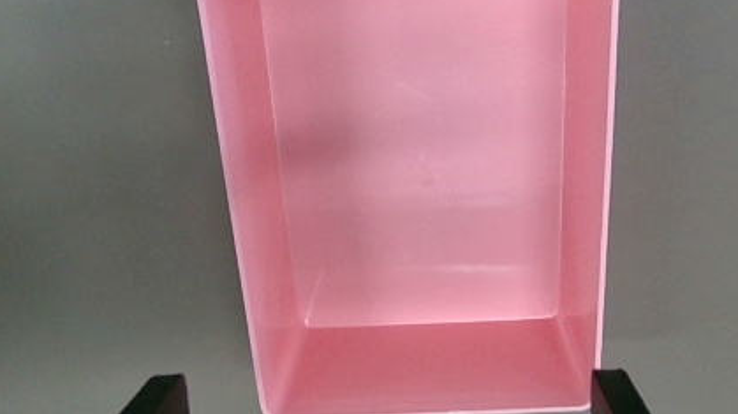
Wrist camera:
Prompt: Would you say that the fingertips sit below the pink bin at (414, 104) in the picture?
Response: yes

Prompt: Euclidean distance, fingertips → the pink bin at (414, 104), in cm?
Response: approx 36.0 centimetres

